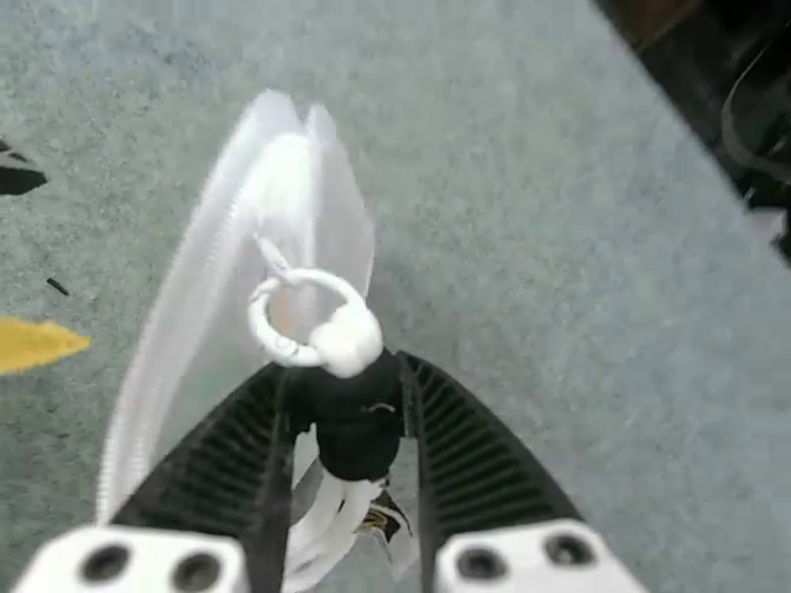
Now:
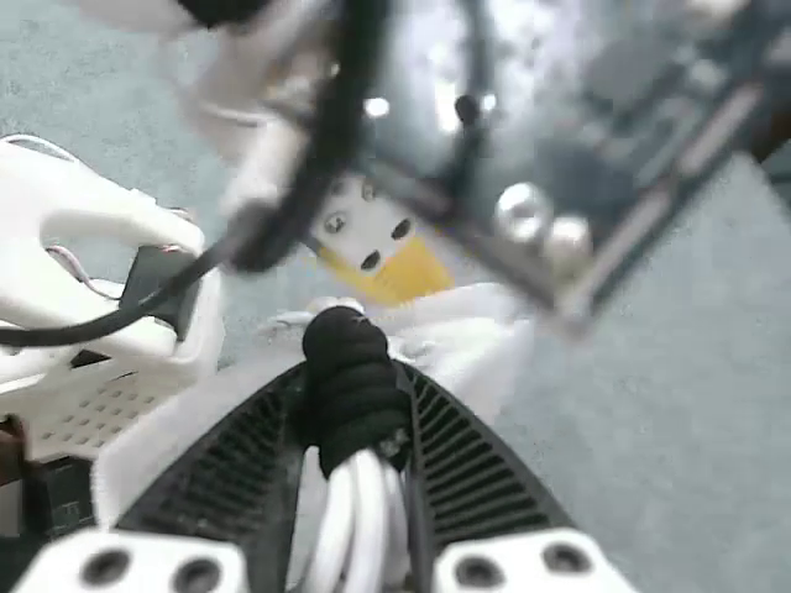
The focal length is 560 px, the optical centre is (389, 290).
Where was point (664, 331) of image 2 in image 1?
[451, 193]
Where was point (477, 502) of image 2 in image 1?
on the gripper
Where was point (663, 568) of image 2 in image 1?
hidden
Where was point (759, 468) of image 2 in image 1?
[559, 303]
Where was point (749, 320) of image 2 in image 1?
[534, 155]
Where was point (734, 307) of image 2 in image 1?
[517, 145]
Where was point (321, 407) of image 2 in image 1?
moved
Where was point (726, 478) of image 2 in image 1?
[529, 323]
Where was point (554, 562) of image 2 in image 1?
on the gripper
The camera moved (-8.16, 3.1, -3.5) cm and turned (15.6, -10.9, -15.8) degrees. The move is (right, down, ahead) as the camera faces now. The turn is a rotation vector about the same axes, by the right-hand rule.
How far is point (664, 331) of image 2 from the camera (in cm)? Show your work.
Same point in image 1: (451, 193)
Lens distortion: small
With the camera's turn undone = (451, 193) rotated by (-15.6, 10.9, 15.8) degrees = (565, 381)
Disparity in x = 565 - 664 = -99 px
Pixels from centre = 565 - 389 = 176 px
Depth = (focal length × move right - pixels from centre × move ahead) / disparity = (560 × (-8.16) - 176 × (-3.5)) / (-99) = (-4569.6 - (-616)) / (-99) = -3953.6 / (-99) = 39.9 cm
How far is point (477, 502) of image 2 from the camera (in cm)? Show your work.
Same point in image 1: it moves with the camera, so can't triangulate
Depth by eye ≈ 8.8 cm
